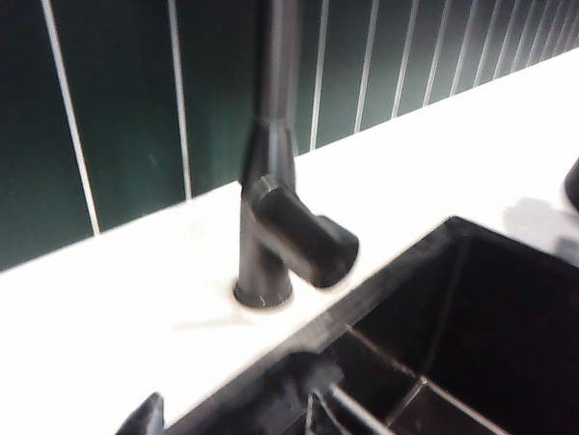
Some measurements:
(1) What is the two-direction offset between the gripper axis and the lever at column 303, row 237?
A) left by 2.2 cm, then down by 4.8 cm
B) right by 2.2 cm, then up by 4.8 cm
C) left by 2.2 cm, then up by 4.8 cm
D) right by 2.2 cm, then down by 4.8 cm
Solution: D) right by 2.2 cm, then down by 4.8 cm
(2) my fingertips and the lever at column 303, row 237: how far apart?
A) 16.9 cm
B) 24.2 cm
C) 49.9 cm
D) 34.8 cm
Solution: A) 16.9 cm
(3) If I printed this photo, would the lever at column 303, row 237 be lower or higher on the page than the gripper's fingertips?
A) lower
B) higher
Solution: B) higher
